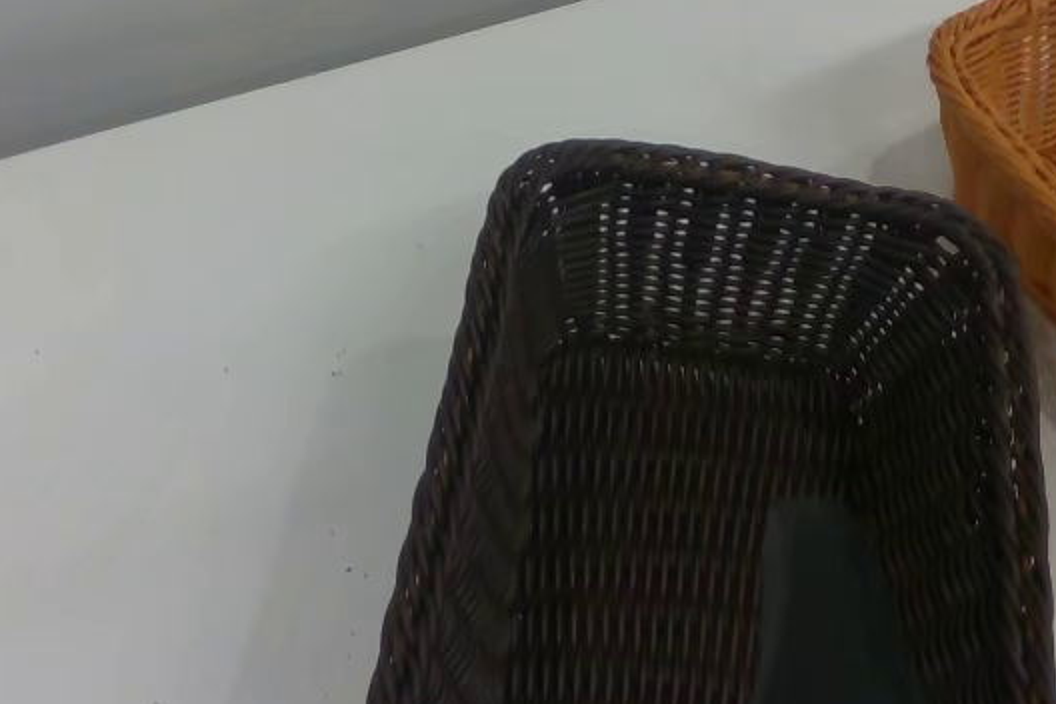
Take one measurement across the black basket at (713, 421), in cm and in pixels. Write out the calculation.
True size ≈ 20.8 cm
Edges: (427, 460), (1041, 460)
Apparent size = 1041 − 427 = 614 px
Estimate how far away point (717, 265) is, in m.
0.514
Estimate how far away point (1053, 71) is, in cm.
61.6
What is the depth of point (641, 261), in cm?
51.6
